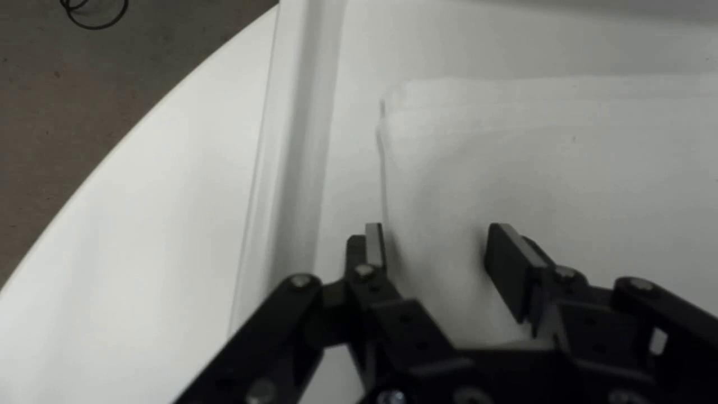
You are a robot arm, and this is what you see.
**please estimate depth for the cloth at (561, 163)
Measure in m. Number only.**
0.174

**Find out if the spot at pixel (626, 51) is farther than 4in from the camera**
yes

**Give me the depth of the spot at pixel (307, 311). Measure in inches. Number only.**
4.3

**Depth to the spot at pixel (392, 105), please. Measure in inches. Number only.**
6.9

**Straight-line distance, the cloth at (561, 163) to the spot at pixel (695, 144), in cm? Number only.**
6.1

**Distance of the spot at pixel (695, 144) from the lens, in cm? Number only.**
17.9

